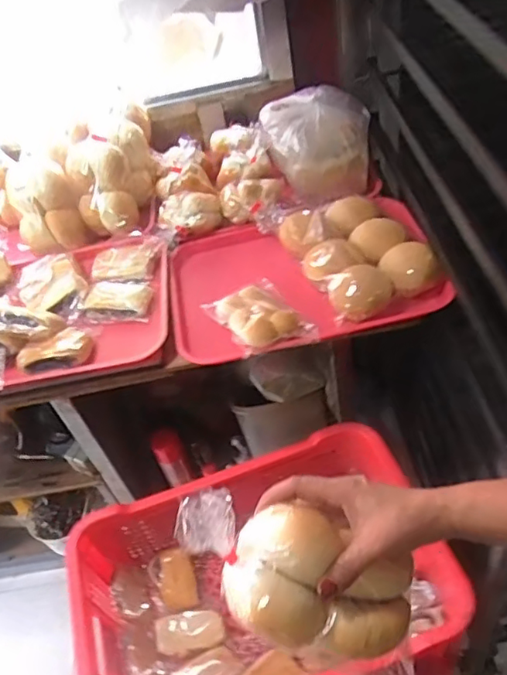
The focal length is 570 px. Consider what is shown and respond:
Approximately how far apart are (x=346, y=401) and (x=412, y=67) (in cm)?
84.6

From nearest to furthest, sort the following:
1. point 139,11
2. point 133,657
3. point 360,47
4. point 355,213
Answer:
1. point 139,11
2. point 133,657
3. point 355,213
4. point 360,47

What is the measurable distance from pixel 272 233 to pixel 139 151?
28.6 cm

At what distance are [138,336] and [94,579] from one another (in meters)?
0.39

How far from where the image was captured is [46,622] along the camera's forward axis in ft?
4.35

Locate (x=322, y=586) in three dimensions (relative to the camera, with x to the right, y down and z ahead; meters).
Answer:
(0.050, 0.182, 0.396)

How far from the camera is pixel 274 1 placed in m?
0.98

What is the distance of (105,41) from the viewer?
974 mm

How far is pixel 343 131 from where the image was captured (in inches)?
38.26

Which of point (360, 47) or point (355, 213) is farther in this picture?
point (360, 47)

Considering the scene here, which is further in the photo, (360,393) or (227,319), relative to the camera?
(360,393)

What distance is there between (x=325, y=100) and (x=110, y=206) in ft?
1.34

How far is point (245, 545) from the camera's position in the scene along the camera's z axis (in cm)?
42.3

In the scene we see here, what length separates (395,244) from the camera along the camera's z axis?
86.8 cm

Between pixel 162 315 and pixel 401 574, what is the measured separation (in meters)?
0.56

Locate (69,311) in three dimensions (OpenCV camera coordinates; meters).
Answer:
(-0.286, -0.037, 0.897)

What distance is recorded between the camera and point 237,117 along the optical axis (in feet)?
3.86

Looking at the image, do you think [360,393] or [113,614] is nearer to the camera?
[113,614]

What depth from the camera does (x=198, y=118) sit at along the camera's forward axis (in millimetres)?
1141

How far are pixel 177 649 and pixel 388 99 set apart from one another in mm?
993

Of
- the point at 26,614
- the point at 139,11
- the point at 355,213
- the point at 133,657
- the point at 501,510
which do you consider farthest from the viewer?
the point at 26,614

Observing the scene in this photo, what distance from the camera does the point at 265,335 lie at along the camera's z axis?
80.1 cm

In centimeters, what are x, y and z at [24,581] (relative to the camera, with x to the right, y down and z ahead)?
(-57.9, 62.0, 138.4)
